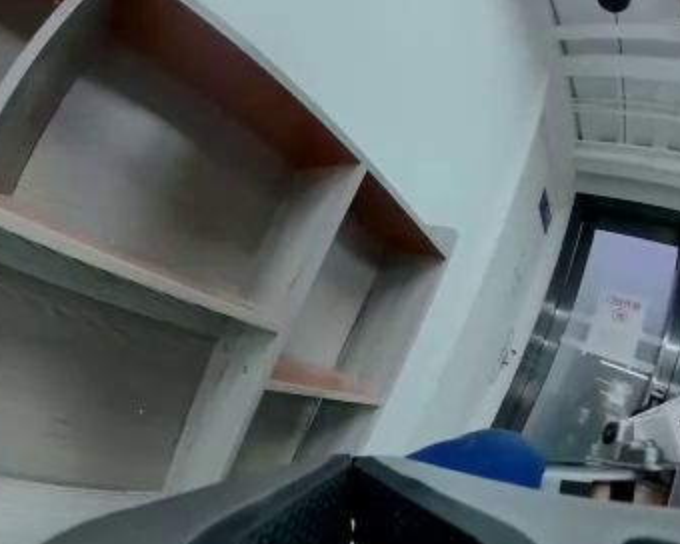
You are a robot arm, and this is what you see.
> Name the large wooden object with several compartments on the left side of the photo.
It is a wooden shelving unit.
> which one is more distant the spot located at 479,457 or pixel 551,105
pixel 551,105
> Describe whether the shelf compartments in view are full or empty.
The shelf compartments in view look empty.
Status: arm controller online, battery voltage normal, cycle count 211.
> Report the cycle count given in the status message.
211 cycles.
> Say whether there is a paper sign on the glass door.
Yes, there is a white paper sign on the glass door.
